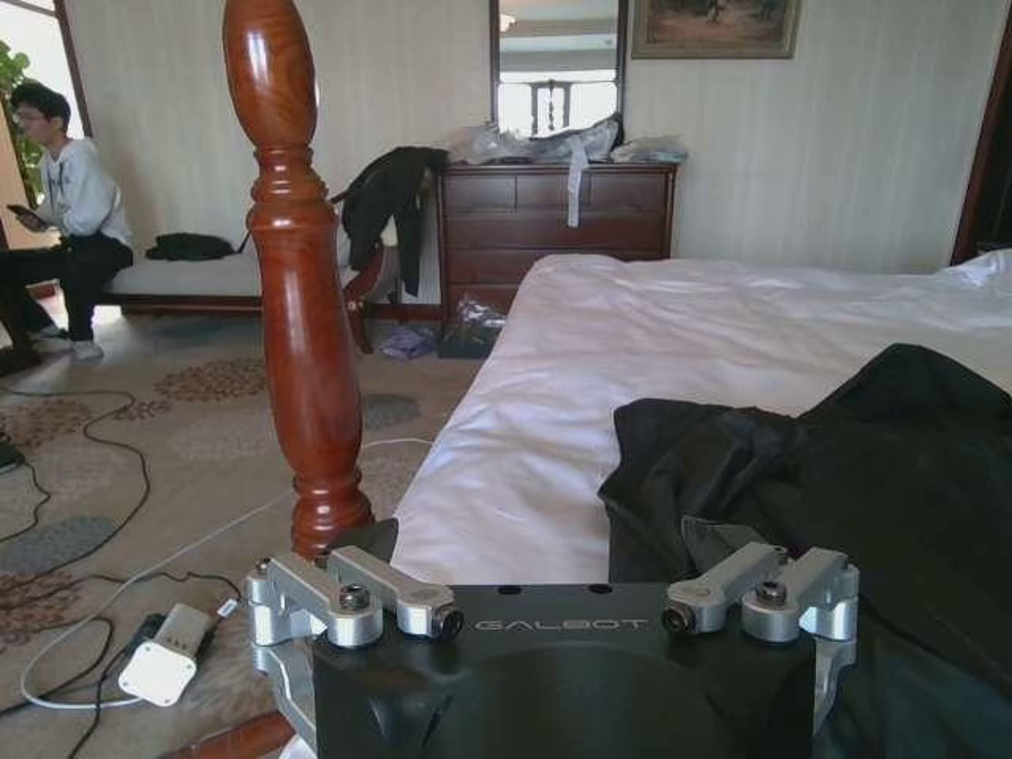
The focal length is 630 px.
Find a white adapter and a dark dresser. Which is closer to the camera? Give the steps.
White adapter: pixel (160, 671), depth ≈ 104.8 cm
Dark dresser: pixel (500, 214), depth ≈ 308.3 cm
Comparison: 104.8 < 308.3
Closer: white adapter
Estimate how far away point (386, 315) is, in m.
3.587
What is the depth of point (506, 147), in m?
3.030
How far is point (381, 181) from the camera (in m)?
2.769
